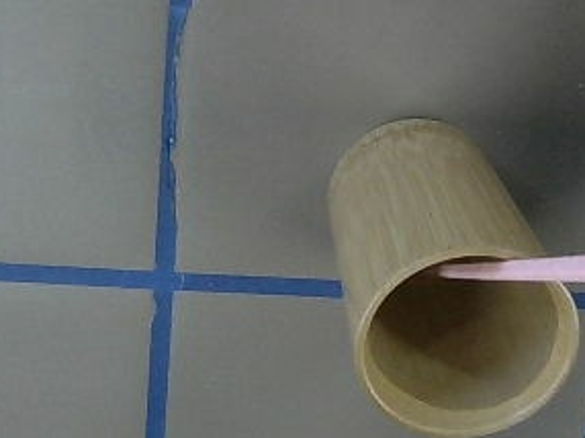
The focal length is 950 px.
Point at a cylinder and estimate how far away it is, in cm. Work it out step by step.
Position in the image: (459, 357)
Endpoints: (353, 146), (515, 422)
Span in pixels = sqrt((515 - 353)^2 + (422 - 146)^2) = 320 px
Actual span: about 12.9 cm
Distance from the camera = focal length * actual span / span in pixels = 950 * 12.9 / 320 = 38.3 cm
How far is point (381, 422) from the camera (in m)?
0.50
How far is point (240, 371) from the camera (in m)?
0.48
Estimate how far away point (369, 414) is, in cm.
49.6
